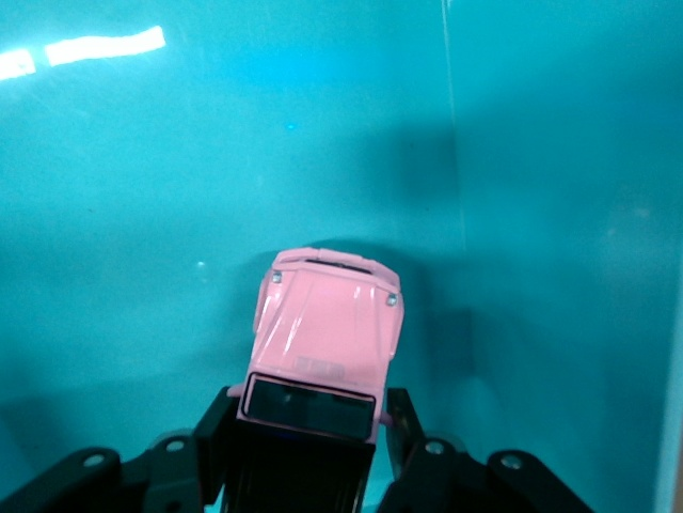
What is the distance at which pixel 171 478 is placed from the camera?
9.9cm

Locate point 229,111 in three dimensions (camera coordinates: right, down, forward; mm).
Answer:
(-43, -55, 156)

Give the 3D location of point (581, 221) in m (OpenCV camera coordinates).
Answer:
(0.063, -0.010, 0.109)

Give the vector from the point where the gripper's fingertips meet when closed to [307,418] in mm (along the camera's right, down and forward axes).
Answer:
(-1, -9, -34)

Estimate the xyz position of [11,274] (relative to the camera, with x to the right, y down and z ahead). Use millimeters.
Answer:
(-137, 7, 169)

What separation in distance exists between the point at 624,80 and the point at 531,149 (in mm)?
36

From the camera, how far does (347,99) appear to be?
15.8 centimetres

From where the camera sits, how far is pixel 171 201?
16.5cm

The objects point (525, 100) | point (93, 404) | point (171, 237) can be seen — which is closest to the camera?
point (525, 100)

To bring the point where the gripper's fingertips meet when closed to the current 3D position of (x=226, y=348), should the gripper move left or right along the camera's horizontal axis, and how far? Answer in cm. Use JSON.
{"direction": "left", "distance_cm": 4.3}

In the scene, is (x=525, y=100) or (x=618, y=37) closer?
(x=618, y=37)

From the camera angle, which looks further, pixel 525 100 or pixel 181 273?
pixel 181 273

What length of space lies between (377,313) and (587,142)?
0.258ft

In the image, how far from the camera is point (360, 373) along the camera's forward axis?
138 millimetres

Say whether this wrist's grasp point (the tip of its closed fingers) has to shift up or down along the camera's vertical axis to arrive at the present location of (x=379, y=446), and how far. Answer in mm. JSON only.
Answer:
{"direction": "down", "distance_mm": 36}

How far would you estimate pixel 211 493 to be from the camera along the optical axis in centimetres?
12.5

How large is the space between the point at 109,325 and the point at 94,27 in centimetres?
11.7

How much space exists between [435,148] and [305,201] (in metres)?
0.057

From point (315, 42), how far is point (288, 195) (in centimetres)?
5.8

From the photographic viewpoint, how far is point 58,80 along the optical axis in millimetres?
148

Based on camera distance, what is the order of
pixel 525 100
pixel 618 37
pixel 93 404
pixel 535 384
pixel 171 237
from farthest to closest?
pixel 93 404
pixel 171 237
pixel 535 384
pixel 525 100
pixel 618 37

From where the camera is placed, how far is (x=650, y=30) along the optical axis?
8.0 centimetres

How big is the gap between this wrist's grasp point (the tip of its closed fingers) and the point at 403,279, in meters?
0.066

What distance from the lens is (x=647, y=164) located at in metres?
0.086

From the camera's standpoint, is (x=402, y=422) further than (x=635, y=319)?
Yes

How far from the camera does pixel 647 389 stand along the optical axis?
0.092 m

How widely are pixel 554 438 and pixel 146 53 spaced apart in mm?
195
